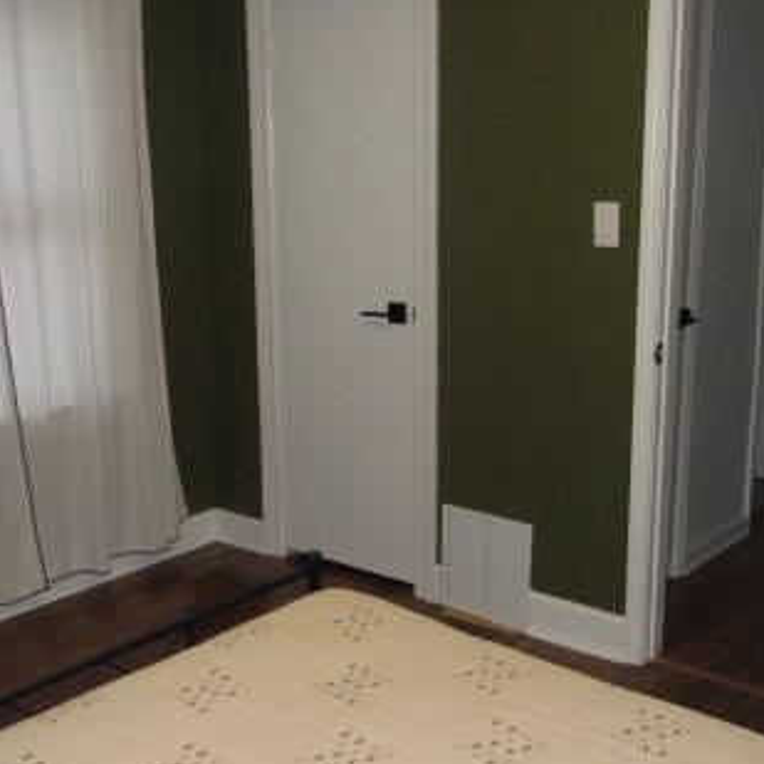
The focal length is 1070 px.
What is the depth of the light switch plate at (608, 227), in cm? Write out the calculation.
Endpoints: (606, 200), (606, 249)
Real size ≈ 14.5 cm
Size in pixels = 249 - 200 = 49 px
Distance from the camera = focal length · real size / size in pixels = 1070 · 14.5 / 49 = 316.6 cm
